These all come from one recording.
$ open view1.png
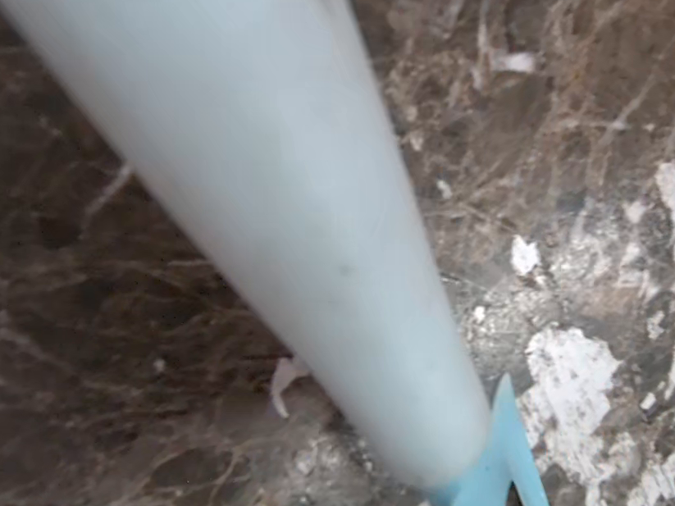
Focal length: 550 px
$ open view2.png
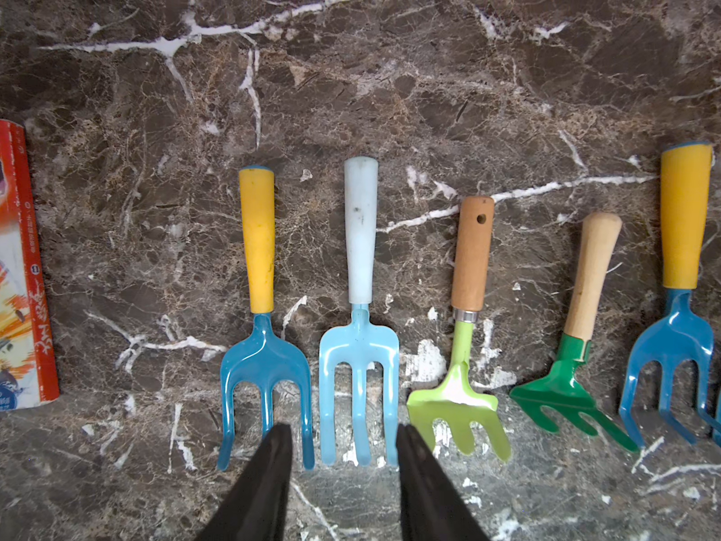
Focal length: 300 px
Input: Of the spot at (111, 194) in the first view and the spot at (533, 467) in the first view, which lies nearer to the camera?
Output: the spot at (111, 194) in the first view
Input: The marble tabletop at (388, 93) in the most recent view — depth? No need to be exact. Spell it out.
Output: twenty-four centimetres
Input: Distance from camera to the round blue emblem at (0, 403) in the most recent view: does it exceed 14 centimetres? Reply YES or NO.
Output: YES
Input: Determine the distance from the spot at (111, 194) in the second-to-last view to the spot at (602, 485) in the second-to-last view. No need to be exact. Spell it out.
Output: fifteen centimetres
